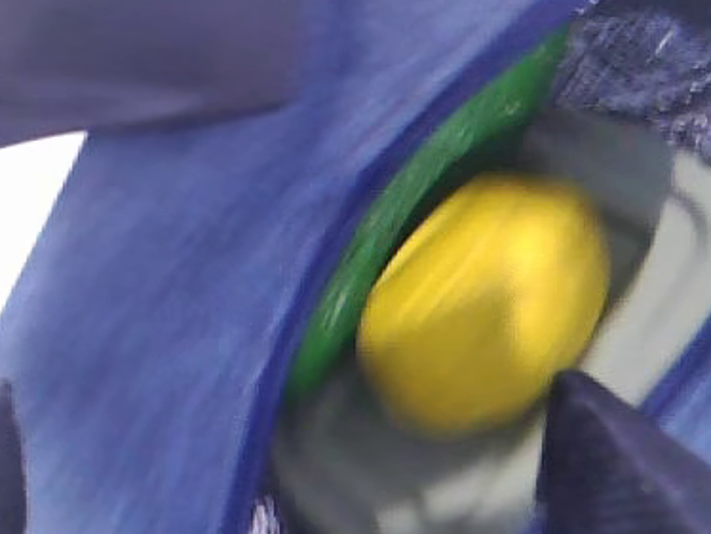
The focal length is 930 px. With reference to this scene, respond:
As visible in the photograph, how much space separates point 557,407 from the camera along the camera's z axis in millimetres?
115

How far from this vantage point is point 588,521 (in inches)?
4.22

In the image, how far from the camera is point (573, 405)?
11.1cm

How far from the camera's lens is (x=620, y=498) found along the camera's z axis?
0.10 metres
